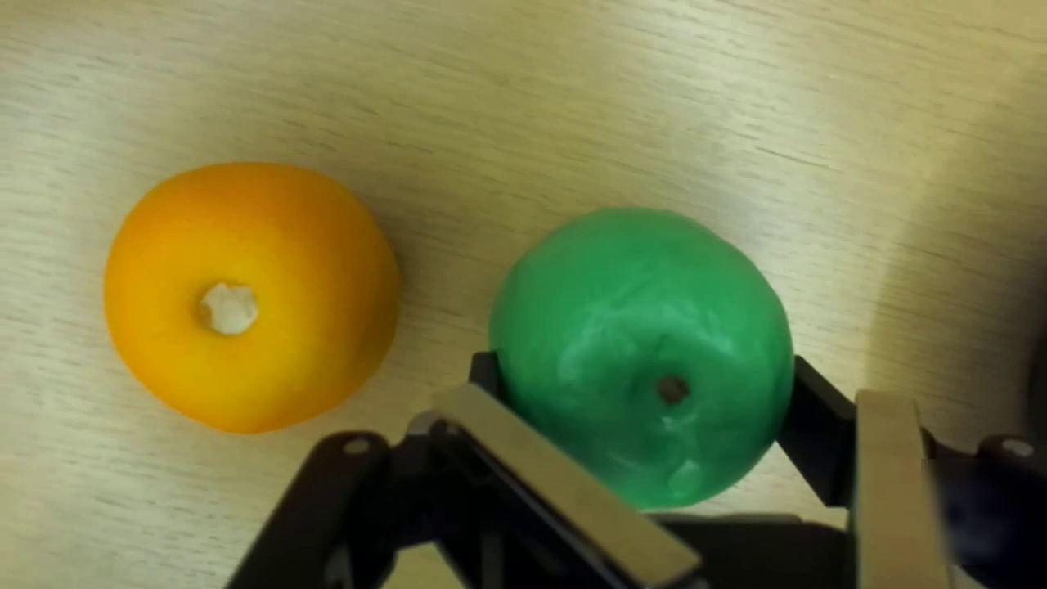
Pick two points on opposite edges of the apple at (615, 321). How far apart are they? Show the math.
Actual size ~ 7.1 cm
Edge pixels: (529, 251), (769, 447)
Apparent size = sqrt((769 - 529)**2 + (447 - 251)**2) = 310 px
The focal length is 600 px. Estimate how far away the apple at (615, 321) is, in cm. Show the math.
Depth = focal length * actual size / apparent size = 600 * 7.1 / 310 = 13.7 cm
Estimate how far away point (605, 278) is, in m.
0.13
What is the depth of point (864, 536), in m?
0.08
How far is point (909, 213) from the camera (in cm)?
20.4
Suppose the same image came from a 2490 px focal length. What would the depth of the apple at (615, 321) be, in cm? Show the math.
Depth = focal length * actual size / apparent size = 2490 * 7.1 / 310 = 57.0 cm
